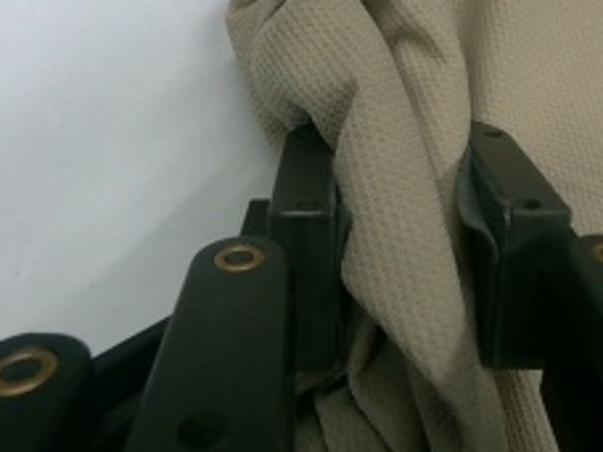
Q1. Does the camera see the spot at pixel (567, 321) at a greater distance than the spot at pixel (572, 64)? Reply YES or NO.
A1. NO

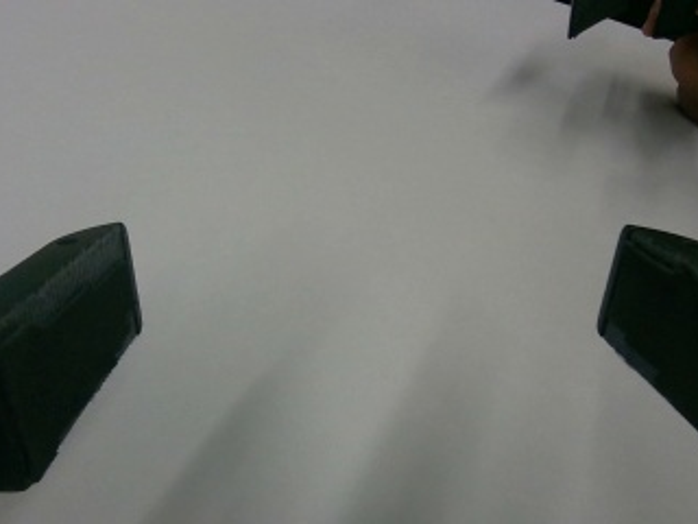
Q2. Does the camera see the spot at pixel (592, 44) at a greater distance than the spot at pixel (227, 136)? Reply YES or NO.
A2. YES

